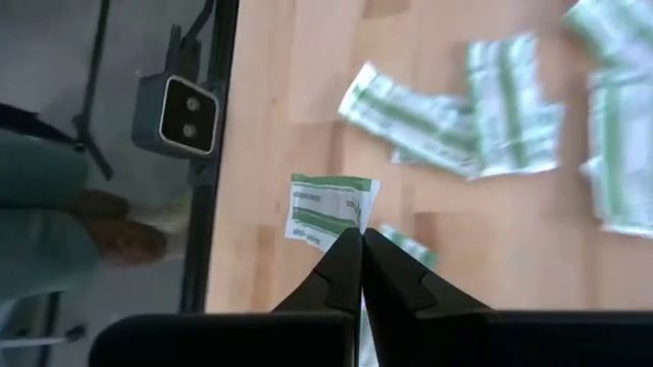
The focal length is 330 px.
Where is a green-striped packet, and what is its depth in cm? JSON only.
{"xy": [395, 112], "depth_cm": 19.4}
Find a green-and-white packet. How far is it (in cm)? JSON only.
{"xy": [517, 121], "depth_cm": 17.5}
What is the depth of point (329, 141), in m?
0.21
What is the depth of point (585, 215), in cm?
16.1
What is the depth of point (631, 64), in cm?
16.3
